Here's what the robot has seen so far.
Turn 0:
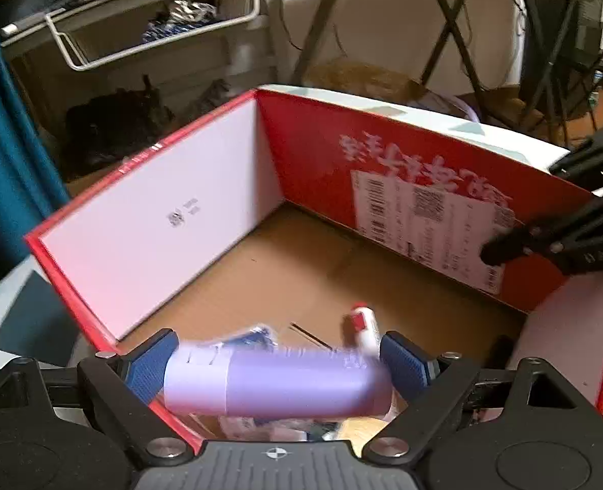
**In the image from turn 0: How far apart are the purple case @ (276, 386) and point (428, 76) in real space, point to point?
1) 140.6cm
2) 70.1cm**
1

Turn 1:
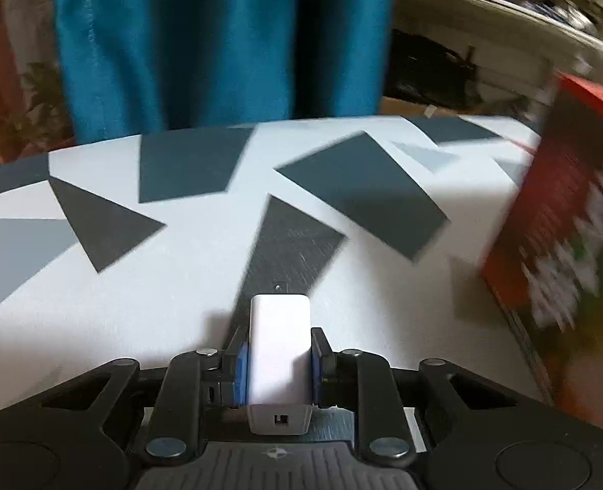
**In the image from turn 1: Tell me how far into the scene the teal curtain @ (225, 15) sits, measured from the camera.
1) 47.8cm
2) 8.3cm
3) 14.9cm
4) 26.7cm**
4

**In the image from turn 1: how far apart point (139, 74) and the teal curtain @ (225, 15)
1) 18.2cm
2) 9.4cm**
2

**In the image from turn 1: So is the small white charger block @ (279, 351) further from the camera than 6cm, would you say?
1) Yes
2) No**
1

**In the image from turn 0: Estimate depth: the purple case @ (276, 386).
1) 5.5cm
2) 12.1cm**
2

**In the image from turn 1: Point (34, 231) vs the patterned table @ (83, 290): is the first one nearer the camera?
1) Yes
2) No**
2

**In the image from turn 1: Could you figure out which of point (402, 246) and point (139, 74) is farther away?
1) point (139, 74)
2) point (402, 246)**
1

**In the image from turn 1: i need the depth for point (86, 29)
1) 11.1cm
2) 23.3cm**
2

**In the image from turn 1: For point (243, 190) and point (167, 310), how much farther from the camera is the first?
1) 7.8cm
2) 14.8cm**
1

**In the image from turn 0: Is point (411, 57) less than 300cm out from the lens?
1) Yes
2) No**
1

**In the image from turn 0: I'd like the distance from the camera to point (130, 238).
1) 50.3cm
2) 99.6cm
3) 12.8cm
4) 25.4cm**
4

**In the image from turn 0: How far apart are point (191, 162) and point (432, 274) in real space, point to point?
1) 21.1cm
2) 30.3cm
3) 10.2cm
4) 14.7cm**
1

